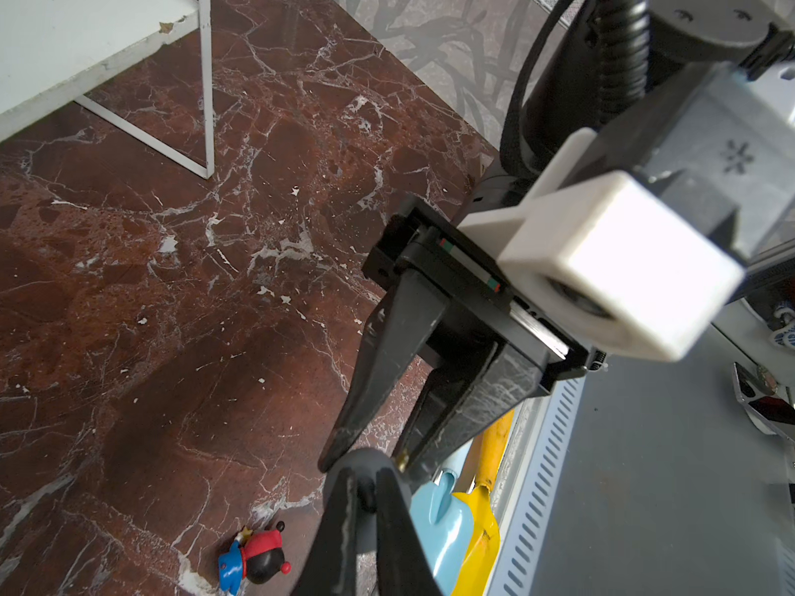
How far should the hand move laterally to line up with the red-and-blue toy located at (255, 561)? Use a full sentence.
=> To line the gripper up with the red-and-blue toy located at (255, 561), it needs to move 3.0 inches to the left.
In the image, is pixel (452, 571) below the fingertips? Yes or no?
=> Yes.
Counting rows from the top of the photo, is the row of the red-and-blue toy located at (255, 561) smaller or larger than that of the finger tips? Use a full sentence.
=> The row number is larger for the red-and-blue toy located at (255, 561).
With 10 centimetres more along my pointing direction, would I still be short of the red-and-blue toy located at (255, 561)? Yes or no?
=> no
